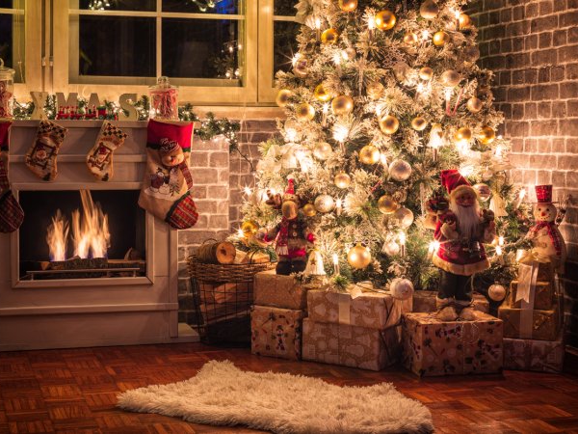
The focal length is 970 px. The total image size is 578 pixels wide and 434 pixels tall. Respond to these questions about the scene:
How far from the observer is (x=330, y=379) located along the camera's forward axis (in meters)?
4.74

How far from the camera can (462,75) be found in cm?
539

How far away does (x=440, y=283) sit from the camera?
16.3 feet

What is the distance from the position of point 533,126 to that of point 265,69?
5.58 feet

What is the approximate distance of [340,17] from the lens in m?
5.37

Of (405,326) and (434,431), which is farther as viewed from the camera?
(405,326)

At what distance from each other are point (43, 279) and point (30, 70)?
1.28 metres

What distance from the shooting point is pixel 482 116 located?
17.9 feet

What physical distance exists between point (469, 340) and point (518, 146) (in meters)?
1.67

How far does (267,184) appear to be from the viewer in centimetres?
583

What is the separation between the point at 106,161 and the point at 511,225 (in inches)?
89.0

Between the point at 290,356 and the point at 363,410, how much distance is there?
3.66 ft

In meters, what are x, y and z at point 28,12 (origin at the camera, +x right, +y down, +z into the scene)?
(-1.54, -1.21, 5.76)

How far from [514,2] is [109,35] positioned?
8.18 ft

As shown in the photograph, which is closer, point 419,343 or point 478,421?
point 478,421

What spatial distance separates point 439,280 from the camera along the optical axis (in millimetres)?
5156

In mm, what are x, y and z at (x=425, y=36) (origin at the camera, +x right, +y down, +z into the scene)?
(742, -984, 5316)

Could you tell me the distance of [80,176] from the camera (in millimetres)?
5349

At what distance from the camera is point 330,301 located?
4.97 meters

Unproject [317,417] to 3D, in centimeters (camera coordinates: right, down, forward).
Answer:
(12, 81, 395)
